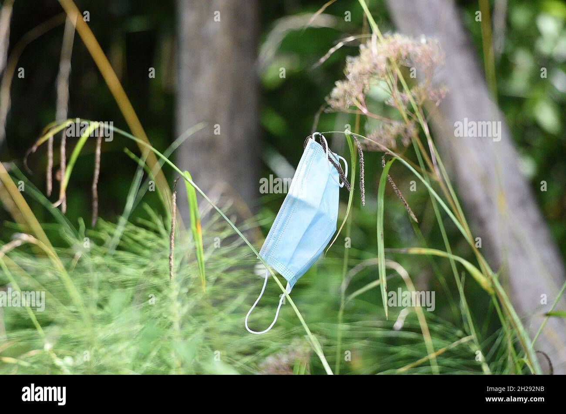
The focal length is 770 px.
the green leaf @ x=381, y=235 or the spot at x=166, y=314 nearer camera = the green leaf @ x=381, y=235
viewer distance to the spot at x=311, y=174 = 96.5 centimeters
depth reading for the blue surgical face mask @ x=303, y=219 = 96.5 centimeters
estimated depth of the spot at x=160, y=309 = 104.5 centimeters
camera-to-spot at x=422, y=51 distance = 98.8 centimeters
est. distance the blue surgical face mask @ x=303, y=219 to the green leaf @ x=381, y=235 = 13.1 centimeters
